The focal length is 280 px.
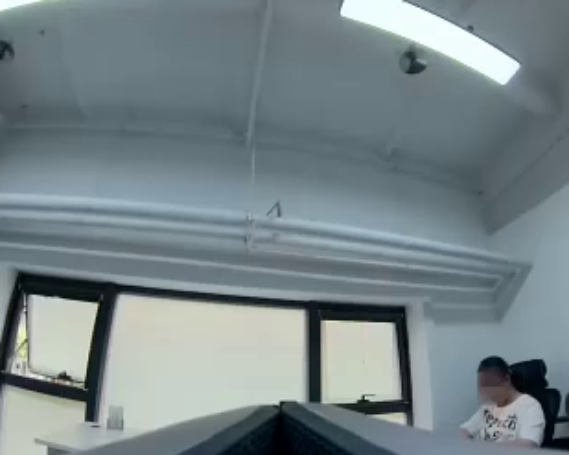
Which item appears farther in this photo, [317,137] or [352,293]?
[317,137]

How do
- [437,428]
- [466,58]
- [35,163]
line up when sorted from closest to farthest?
1. [466,58]
2. [437,428]
3. [35,163]

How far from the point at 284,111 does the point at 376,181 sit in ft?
3.455

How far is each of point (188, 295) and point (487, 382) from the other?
215.7 centimetres

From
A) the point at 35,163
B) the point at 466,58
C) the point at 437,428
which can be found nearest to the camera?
the point at 466,58

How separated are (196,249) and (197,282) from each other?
0.252m

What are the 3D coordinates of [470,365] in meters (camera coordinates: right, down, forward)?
(1.644, 1.151, 1.980)

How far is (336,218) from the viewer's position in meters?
2.251

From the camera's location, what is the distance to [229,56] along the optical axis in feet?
6.570

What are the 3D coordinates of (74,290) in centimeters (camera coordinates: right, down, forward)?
(-172.1, 46.6, 189.7)

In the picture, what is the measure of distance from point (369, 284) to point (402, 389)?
995 millimetres

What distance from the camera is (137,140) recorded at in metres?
2.235

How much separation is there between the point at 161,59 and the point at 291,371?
8.836 feet

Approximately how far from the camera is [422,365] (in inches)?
77.61

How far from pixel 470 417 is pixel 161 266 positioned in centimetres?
278.3

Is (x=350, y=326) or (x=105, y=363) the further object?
(x=350, y=326)

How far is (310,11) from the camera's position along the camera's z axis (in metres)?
1.727

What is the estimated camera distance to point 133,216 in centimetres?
150.5

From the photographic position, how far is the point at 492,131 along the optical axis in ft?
7.937

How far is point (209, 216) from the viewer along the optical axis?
1567 mm

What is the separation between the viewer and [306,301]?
2263 millimetres

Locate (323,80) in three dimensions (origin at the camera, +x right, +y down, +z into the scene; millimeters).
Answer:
(315, -1206, 2176)

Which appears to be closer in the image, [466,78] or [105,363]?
[105,363]
